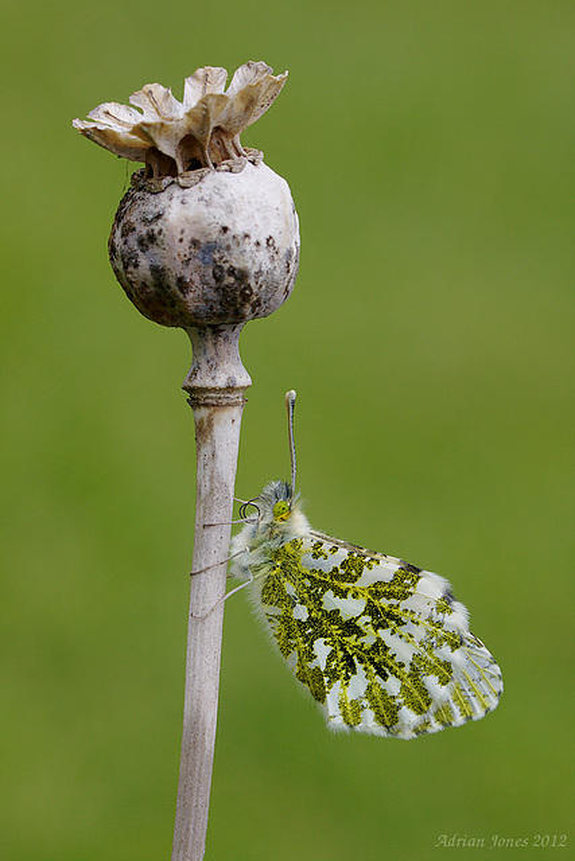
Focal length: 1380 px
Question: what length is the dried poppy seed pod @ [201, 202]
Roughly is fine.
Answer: roughly 1 in

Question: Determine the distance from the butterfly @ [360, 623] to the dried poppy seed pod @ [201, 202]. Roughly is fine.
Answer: roughly 2 in

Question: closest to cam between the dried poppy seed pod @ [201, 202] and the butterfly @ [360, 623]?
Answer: the dried poppy seed pod

